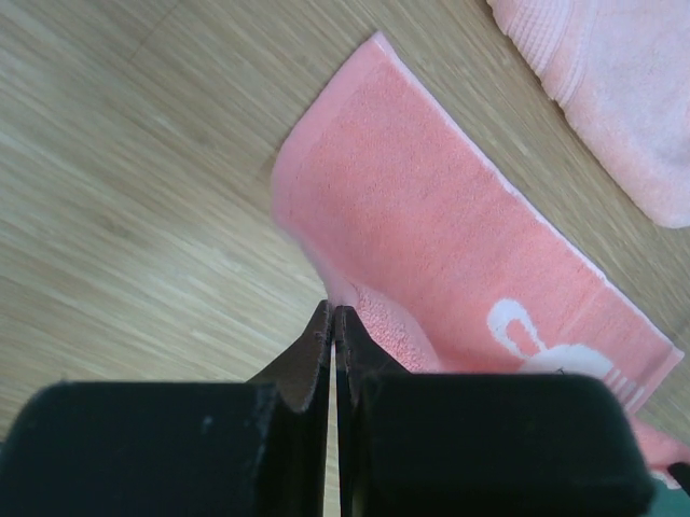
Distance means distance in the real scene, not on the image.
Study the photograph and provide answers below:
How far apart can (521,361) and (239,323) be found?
0.811 feet

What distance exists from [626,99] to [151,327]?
1.125 feet

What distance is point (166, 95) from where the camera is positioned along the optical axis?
218 millimetres

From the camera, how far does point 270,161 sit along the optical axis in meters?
0.246

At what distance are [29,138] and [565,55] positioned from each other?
0.977 ft

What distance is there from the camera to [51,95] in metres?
0.203

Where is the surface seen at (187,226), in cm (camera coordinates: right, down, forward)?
(-9.2, -2.0, 24.4)

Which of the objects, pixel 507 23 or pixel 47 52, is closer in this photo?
pixel 47 52

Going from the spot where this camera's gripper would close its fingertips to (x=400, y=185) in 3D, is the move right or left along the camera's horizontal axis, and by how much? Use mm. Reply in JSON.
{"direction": "right", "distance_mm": 39}

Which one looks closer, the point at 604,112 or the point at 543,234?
the point at 604,112

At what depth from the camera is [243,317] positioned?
27.5 cm

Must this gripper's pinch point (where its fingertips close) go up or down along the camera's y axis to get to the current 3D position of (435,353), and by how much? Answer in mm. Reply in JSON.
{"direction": "down", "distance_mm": 55}

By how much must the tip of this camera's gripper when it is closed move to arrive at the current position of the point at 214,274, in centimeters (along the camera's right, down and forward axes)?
(-7.7, -1.0, 11.0)

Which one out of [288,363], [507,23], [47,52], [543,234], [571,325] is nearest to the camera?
[288,363]

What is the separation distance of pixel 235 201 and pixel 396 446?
23.2 centimetres

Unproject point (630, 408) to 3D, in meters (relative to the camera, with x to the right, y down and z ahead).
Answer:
(0.306, 0.159, 0.451)

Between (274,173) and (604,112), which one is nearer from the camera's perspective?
(274,173)

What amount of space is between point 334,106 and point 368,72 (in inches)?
1.07

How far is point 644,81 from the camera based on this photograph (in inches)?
11.21

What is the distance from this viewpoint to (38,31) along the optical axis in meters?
0.194

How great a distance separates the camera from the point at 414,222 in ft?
0.950

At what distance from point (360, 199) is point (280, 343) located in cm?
11.1

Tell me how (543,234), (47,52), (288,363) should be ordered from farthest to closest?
(543,234), (47,52), (288,363)

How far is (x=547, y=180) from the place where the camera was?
12.31 inches

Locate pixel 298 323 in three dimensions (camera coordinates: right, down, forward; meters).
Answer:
(-0.033, 0.043, 0.289)

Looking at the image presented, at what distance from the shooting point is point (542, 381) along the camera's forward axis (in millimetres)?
35

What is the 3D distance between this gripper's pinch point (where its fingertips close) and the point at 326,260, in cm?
13.3
